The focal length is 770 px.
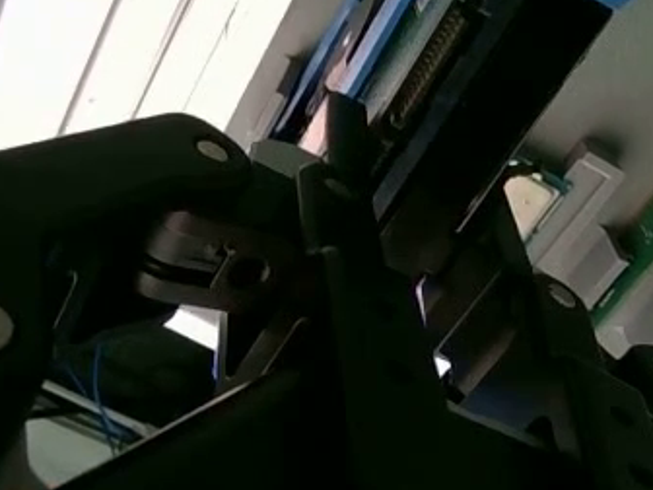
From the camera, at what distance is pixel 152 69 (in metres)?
0.29

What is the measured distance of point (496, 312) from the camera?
12.4cm

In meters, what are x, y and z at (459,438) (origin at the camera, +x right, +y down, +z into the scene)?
(0.014, 0.020, 0.081)

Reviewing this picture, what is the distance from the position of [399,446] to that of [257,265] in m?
0.05

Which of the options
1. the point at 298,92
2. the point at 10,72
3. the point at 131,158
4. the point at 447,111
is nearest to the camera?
the point at 131,158

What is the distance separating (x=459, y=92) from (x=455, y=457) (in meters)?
0.06

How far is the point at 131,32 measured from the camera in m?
0.29

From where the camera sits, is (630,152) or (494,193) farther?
(630,152)

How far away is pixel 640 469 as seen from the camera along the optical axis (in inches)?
3.38

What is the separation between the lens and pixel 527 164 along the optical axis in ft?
0.93

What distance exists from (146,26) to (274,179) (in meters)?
0.19

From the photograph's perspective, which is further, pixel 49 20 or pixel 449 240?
pixel 49 20

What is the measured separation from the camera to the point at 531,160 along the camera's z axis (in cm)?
28.6

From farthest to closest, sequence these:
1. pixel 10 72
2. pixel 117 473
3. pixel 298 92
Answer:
pixel 10 72 → pixel 298 92 → pixel 117 473

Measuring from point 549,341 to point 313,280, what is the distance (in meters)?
0.04

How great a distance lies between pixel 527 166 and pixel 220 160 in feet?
0.64

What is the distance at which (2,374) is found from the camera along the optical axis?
6.6 centimetres

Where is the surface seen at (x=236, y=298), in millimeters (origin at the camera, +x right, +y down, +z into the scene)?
(-13, 8, 114)

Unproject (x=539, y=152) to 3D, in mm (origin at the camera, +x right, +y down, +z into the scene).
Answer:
(80, -35, 286)

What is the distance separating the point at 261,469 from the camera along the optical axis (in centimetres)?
7.4

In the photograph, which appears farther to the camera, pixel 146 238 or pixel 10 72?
pixel 10 72

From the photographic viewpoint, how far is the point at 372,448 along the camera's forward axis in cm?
7.2

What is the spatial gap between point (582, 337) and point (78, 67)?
0.24 meters
